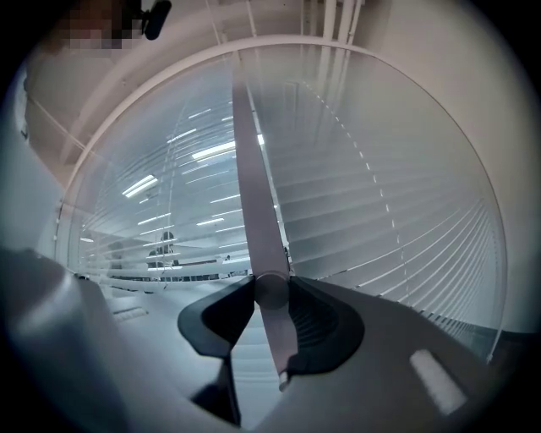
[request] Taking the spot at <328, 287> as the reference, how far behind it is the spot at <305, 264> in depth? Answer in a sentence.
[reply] How much farther the spot at <305, 264> is than the spot at <328, 287> from the camera: 8.0 cm.
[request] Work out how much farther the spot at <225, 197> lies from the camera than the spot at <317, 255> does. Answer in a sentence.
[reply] The depth of the spot at <225, 197> minus the depth of the spot at <317, 255> comes out to 3.7 cm.
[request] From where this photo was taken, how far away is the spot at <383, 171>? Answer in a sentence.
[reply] From the viewpoint of this photo, the spot at <383, 171> is 17.8 cm away.
